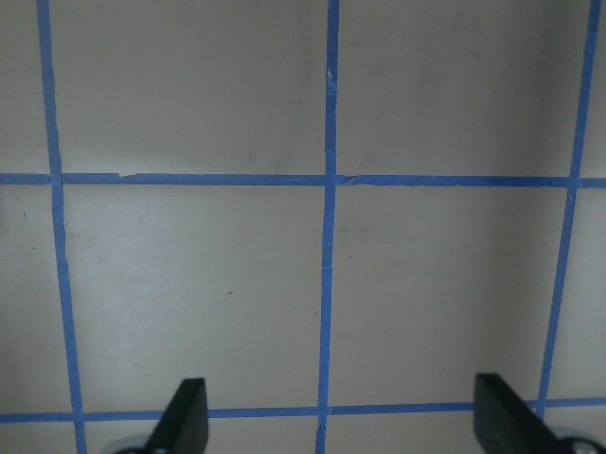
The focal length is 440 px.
For this image, determine the depth of the spot at 252,377. Give it in centimeters. A rough figure will do. Leave out the unit.

45

Ranking the spot at 538,316 and the spot at 151,62 by distance from the camera, which comes out farther?

spot at 538,316

What's the depth of the spot at 139,338 in this frame (centimeters)? A rough figure will do. Leave out the unit.

43

Looking at this photo, what's the depth of the spot at 368,93 (centimeters)? A rough figure will do. Leave out the unit.

40

Estimate how far from the lens the spot at 21,248 is. Give it in centimeters. A rough figure will do. Leave out the unit.

40

Not the pixel distance, the real one: how far is the spot at 151,62 from the spot at 139,338 (centimeters)? A rough figure will do. Leave out the unit.

26

Give the depth of the spot at 182,16 relative to the camera. Give it in centimeters. A rough figure will do. Leave out the unit.

37

Any idea how far the spot at 538,316 is from the spot at 21,248 (centimeters)? A rough figure will do. Leave out the unit.

51

